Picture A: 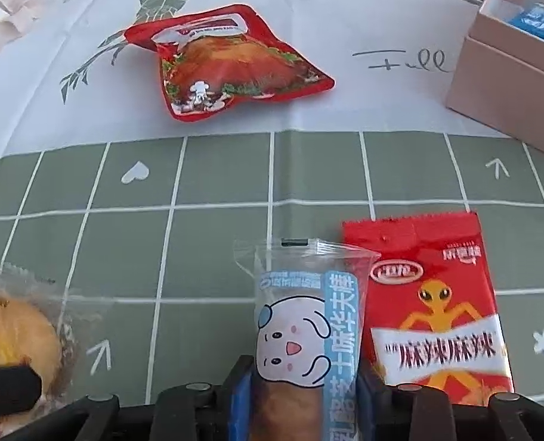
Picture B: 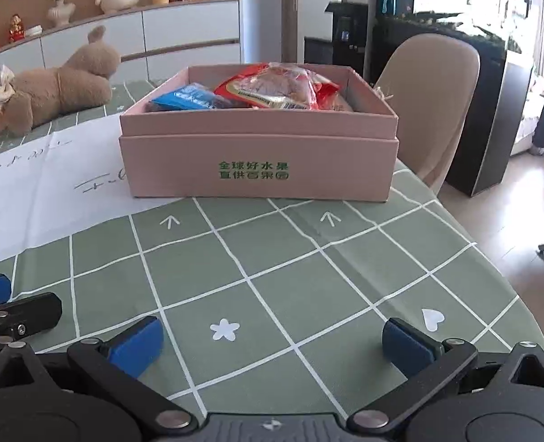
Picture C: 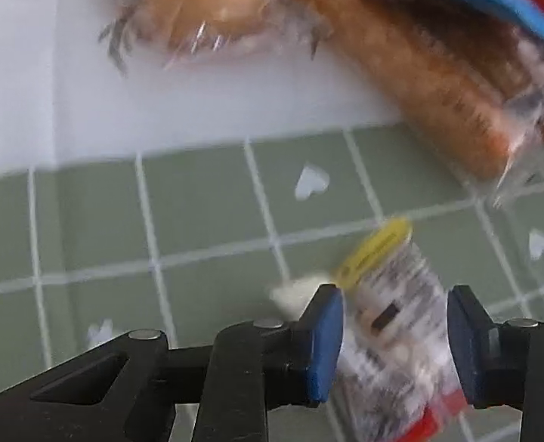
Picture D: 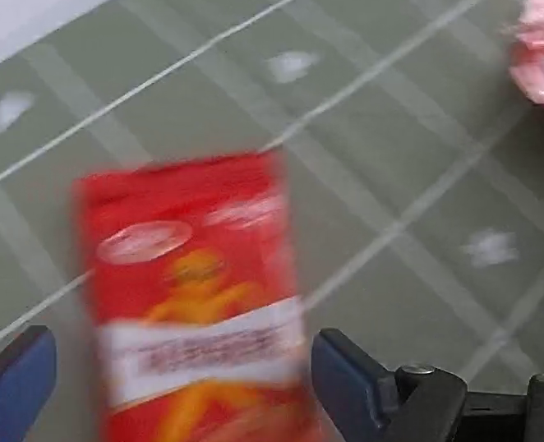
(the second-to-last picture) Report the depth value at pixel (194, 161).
approx. 0.235 m
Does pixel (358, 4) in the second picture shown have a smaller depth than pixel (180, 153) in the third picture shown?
no
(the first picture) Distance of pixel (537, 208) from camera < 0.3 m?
yes
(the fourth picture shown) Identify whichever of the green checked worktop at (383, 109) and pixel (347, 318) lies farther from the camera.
the green checked worktop at (383, 109)
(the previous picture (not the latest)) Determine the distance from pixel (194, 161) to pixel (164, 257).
approx. 0.045 m
